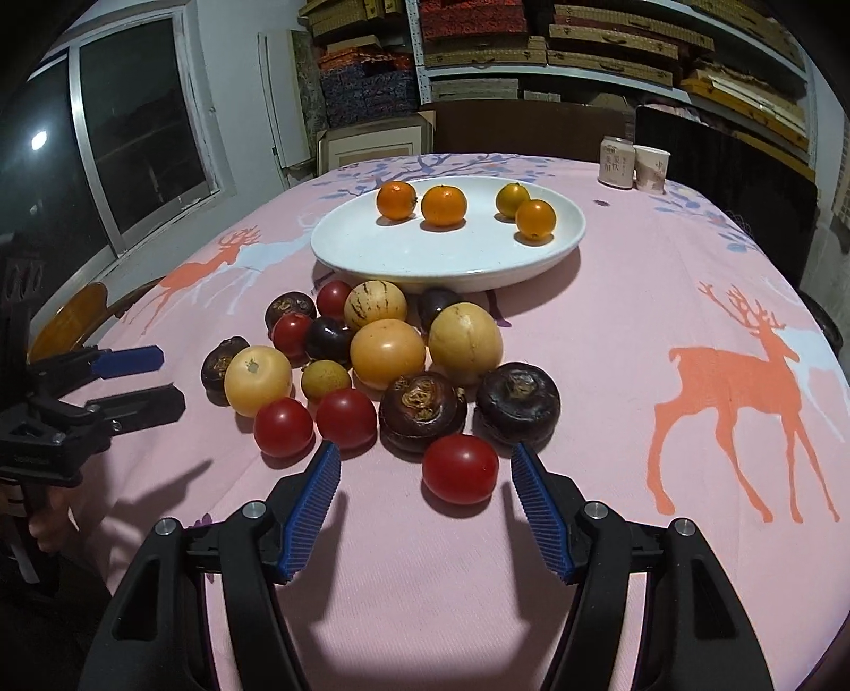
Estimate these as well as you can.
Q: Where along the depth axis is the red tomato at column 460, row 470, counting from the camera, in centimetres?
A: Somewhere near 11.9 centimetres.
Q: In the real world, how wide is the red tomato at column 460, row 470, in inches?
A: 1.2 inches
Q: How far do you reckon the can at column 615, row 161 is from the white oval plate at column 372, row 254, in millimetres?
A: Somewhere around 458 millimetres.
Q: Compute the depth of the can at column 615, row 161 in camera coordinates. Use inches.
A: Approximately 16.2 inches.
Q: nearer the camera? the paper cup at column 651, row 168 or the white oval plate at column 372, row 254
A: Looks like the white oval plate.
